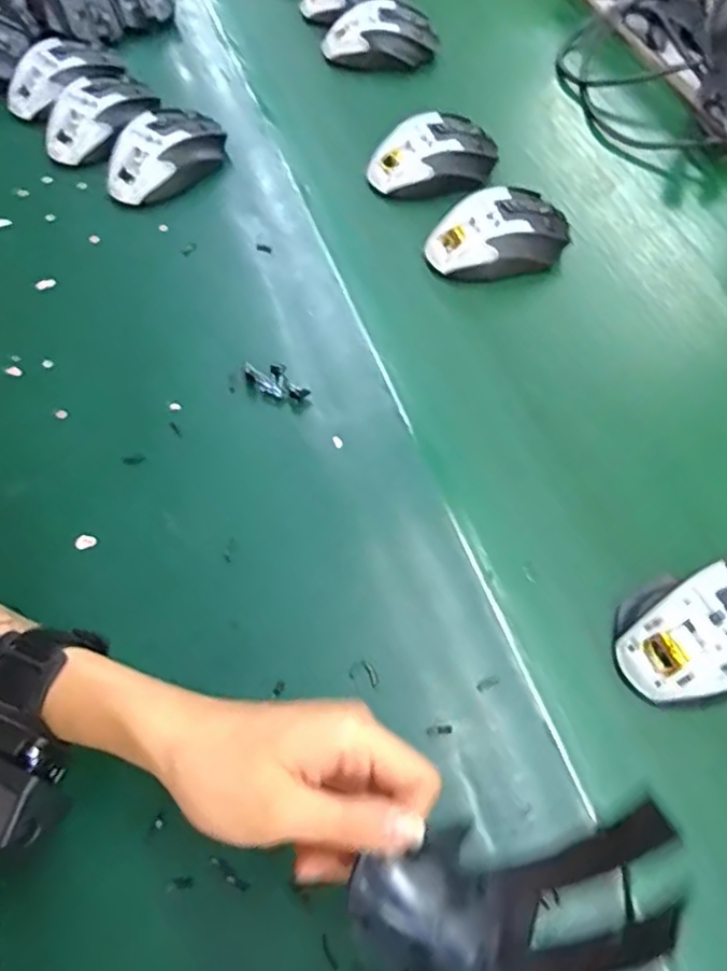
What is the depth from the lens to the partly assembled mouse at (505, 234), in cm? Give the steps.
Edge pixels: (423, 251), (569, 224)
Physical span across the view ~ 12.0 cm
Apparent span = sqrt((569 - 423)**2 + (251 - 224)**2) = 148 px
Focal length ~ 700 px
Distance = focal length * physical span / apparent span = 700 * 12.0 / 148 = 56.8 cm
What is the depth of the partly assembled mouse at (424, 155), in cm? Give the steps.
Edge pixels: (365, 172), (496, 145)
Physical span across the view ~ 11.7 cm
Apparent span = sqrt((496 - 365)**2 + (172 - 145)**2) = 134 px
Distance = focal length * physical span / apparent span = 700 * 11.7 / 134 = 61.1 cm
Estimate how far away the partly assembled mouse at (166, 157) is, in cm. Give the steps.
Edge pixels: (109, 157), (226, 157)
Physical span across the view ~ 10.2 cm
Apparent span = 226 - 109 = 117 px
Distance = focal length * physical span / apparent span = 700 * 10.2 / 117 = 61.0 cm
